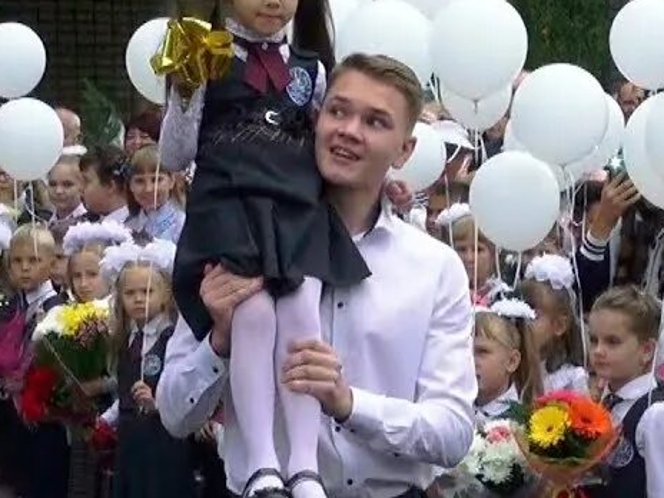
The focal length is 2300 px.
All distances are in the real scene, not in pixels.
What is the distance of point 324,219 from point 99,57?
13075 mm

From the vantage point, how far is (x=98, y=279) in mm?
8710

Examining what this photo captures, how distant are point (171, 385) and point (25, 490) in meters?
5.27

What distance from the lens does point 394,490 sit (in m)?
4.08

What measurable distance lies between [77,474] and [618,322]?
310 centimetres

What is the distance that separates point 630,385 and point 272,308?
2.61 meters

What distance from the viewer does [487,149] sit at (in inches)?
397

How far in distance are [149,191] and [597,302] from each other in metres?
3.12

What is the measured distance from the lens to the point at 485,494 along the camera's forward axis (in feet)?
20.7

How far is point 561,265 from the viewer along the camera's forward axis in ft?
24.4

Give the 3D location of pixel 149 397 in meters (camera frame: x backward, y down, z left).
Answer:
(-8.11, 0.52, 0.64)

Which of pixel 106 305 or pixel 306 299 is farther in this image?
pixel 106 305

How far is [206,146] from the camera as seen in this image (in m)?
4.18

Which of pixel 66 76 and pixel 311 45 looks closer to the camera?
pixel 311 45

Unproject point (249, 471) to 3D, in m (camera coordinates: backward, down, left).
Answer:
(-4.00, 0.39, 0.14)

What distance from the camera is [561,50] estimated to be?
87.2 ft

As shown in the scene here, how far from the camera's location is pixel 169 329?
25.8 feet

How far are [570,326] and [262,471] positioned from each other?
11.0 feet

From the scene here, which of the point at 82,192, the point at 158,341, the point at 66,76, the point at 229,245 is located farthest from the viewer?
the point at 66,76

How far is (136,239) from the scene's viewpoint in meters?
9.20

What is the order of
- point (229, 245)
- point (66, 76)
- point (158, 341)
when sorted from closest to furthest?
point (229, 245) → point (158, 341) → point (66, 76)

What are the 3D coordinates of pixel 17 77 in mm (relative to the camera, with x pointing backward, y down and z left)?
(-9293, -689, 1265)

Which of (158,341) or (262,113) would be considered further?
(158,341)
